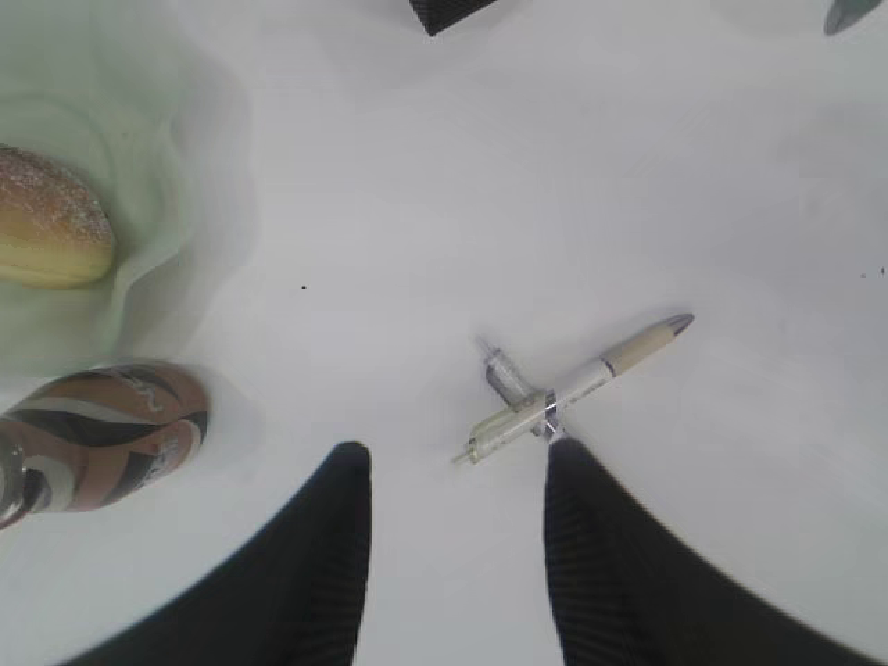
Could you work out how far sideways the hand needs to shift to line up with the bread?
left by 178 millimetres
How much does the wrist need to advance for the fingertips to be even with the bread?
199 millimetres
